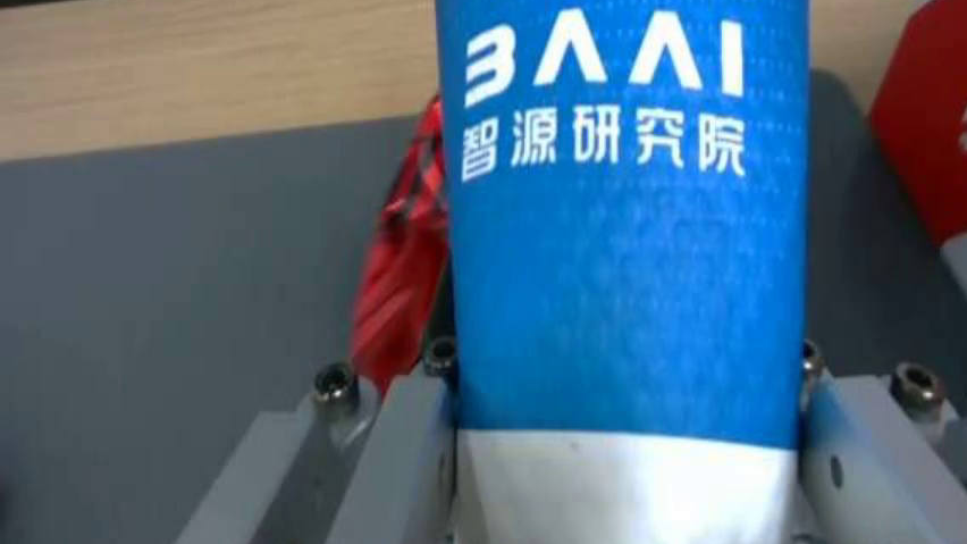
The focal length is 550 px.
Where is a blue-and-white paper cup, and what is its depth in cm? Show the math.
Pixel: (622, 2)
Endpoints: (451, 204), (804, 204)
Size in the image = 804 - 451 = 353 px
True size ≈ 5.6 cm
Distance from the camera = focal length * true size / size in the image = 550 * 5.6 / 353 = 8.7 cm
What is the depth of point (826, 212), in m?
0.26
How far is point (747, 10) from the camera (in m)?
0.09
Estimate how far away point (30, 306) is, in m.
0.24
